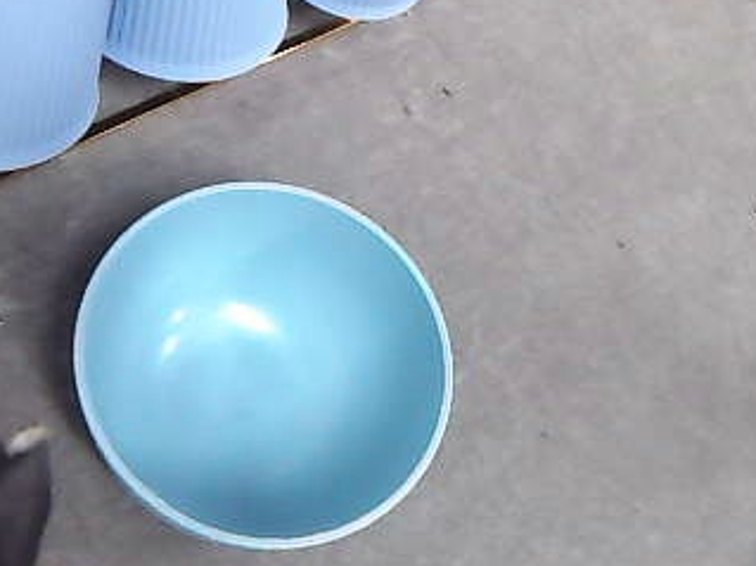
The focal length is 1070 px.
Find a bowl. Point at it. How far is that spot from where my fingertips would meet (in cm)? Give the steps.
Where the fingertips would meet: pixel (433, 453), depth ≈ 12.3 cm
Bowl: pixel (261, 342), depth ≈ 38.4 cm
Forward = object depth - fingertip depth = 38.4 - 12.3 = 26.1 cm
Right of the fingertips ≈ -5.9 cm
Down from the fingertips ≈ 2.3 cm
Straight-line distance = sqrt(forward^2 + right^2 + down^2) = sqrt(26.1^2 + (-5.9)^2 + 2.3^2) = 26.9 cm
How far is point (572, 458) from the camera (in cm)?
42.1
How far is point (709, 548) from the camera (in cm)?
42.3
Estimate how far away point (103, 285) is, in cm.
32.7
